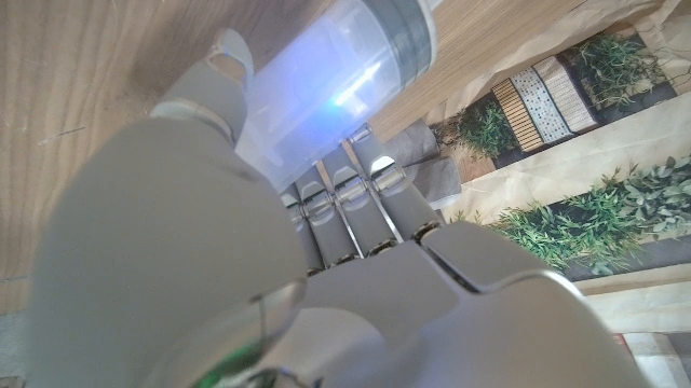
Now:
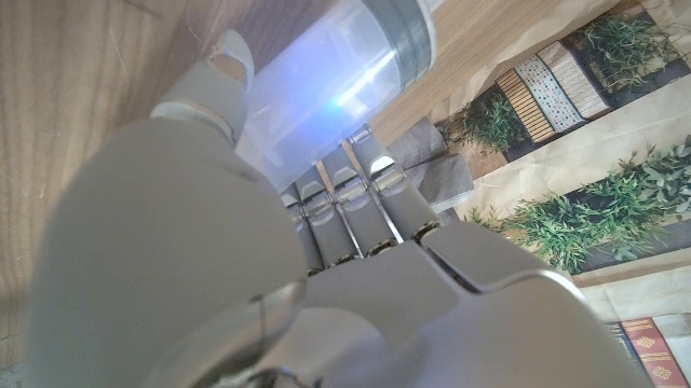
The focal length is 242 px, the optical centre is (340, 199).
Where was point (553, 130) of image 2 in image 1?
[542, 141]
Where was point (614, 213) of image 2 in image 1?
[594, 228]
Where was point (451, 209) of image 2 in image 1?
[439, 211]
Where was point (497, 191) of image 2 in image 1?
[483, 196]
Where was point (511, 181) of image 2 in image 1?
[497, 188]
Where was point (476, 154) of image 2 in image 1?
[466, 158]
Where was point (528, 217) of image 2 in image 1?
[511, 224]
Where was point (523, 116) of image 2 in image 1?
[514, 125]
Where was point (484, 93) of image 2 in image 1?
[479, 100]
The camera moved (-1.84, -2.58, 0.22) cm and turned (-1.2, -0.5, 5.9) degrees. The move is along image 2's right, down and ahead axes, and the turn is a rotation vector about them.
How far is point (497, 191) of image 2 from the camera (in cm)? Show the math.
Match in image 1: (483, 196)
Lens distortion: small
With the camera's turn undone = (483, 196) rotated by (1.2, 0.5, -5.9) degrees = (485, 176)
Parallax in y = 176 - 191 = -15 px
Pixels from centre = 176 - 199 = -23 px
Depth = (focal length * move down - pixels from centre * move ahead) / parallax = (242 * (-2.58) - (-23) * 0.22) / (-15) = (-624.36 - (-5.06)) / (-15) = -619.3 / (-15) = 41.3 cm
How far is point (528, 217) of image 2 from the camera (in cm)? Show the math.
Match in image 1: (511, 224)
Lens distortion: small
With the camera's turn undone = (511, 224) rotated by (1.2, 0.5, -5.9) degrees = (515, 201)
Parallax in y = 201 - 217 = -16 px
Pixels from centre = 201 - 199 = 2 px
Depth = (focal length * move down - pixels from centre * move ahead) / parallax = (242 * (-2.58) - 2 * 0.22) / (-16) = (-624.36 - 0.44) / (-16) = -624.8 / (-16) = 39.0 cm
